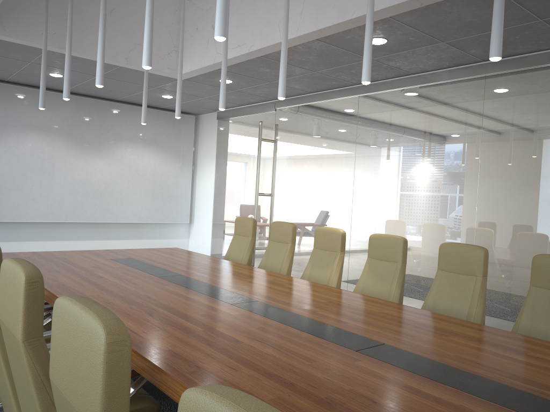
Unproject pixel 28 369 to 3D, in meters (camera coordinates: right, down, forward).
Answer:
(-0.91, 0.60, 1.75)

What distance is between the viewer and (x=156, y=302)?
3485mm

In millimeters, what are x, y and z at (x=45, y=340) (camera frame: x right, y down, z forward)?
(-1893, 1116, 3936)

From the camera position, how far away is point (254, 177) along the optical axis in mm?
9327

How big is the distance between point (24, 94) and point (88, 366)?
8.91 m

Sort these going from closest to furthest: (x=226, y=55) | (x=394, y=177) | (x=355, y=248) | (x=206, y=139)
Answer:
(x=226, y=55)
(x=394, y=177)
(x=355, y=248)
(x=206, y=139)

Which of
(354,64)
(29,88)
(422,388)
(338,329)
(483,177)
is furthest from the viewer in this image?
(29,88)

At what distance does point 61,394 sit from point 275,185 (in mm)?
7565

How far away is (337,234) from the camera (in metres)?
5.22

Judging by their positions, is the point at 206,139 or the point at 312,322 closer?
the point at 312,322

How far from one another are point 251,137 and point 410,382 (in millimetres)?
7638

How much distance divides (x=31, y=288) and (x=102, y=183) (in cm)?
839

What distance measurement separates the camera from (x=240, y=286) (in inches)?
168

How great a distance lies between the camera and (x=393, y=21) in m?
4.66

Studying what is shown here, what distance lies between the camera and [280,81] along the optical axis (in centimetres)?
440

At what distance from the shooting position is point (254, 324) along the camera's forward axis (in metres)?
3.06

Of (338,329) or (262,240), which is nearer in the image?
(338,329)

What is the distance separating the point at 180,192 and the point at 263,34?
579 cm

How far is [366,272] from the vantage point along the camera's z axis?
4842 millimetres

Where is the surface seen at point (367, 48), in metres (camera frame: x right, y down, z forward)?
(0.70, -1.20, 3.62)

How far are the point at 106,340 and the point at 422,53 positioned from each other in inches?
213

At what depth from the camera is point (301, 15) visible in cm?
520

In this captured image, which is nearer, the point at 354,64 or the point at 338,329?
the point at 338,329
